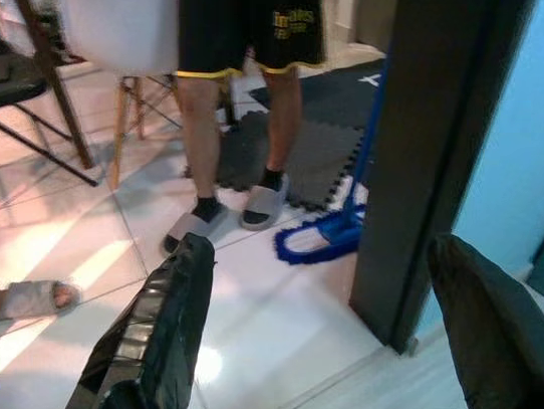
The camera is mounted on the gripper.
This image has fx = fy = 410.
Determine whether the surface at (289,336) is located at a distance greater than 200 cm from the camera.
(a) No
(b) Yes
(a) No
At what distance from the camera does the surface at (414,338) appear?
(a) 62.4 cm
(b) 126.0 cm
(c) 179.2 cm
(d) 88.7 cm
(d) 88.7 cm
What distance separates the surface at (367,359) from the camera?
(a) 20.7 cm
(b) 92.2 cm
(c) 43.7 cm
(b) 92.2 cm
